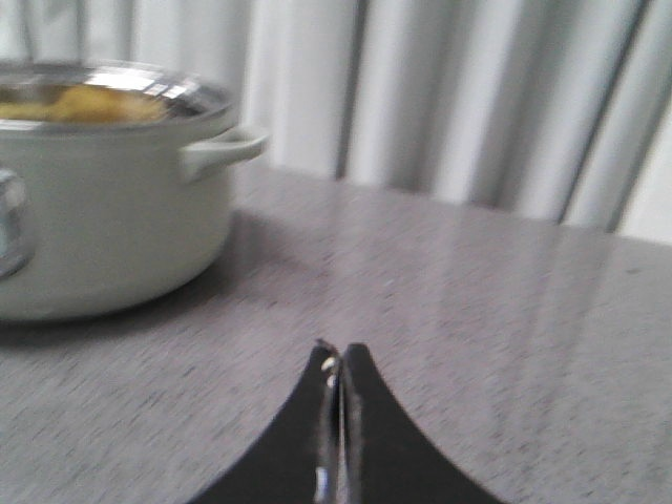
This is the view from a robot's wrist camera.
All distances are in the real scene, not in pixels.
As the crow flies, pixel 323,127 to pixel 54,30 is 42 centimeters.
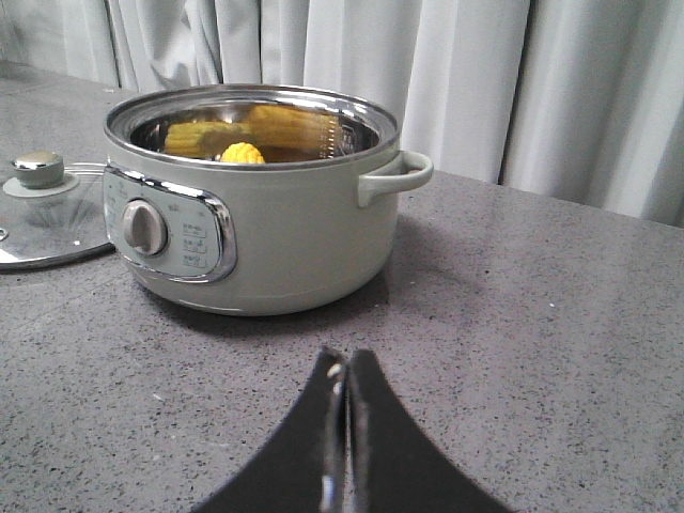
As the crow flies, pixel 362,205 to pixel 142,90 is 76 centimeters.
